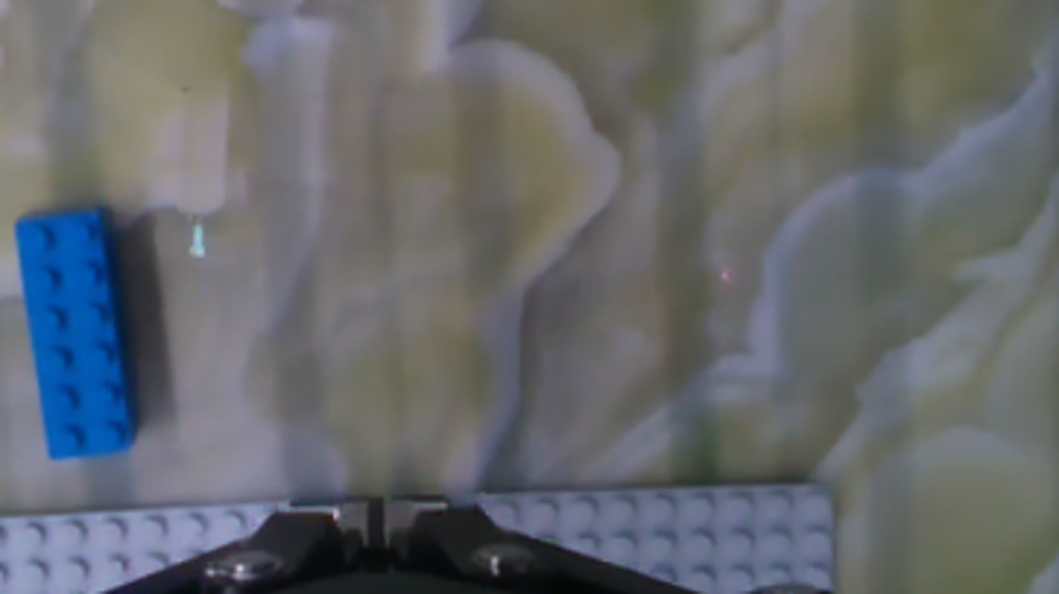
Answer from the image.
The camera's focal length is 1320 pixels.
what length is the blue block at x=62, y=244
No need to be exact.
Estimated 5 centimeters.
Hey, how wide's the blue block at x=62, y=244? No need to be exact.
Around 2 centimeters across.
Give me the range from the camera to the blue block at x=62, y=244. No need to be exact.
Maybe 25 centimeters.
